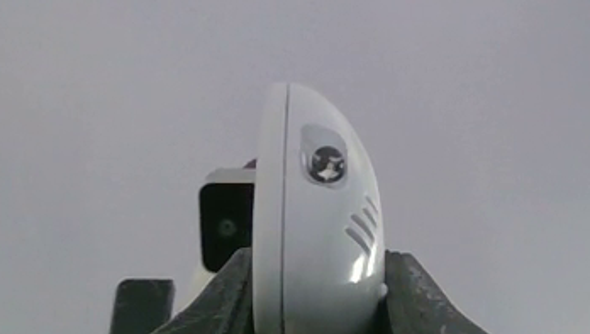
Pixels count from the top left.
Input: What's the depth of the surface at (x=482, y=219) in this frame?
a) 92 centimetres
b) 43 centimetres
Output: a
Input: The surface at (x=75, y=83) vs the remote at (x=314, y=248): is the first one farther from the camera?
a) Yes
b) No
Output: a
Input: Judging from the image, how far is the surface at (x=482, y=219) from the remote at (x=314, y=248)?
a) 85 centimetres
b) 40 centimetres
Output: a
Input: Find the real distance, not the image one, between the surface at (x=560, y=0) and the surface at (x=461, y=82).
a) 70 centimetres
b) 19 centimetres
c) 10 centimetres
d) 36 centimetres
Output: b
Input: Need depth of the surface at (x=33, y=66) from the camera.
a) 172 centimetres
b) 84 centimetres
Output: b
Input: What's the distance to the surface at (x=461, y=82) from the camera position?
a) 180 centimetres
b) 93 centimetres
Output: b
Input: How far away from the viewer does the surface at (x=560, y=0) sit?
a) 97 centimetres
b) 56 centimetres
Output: a
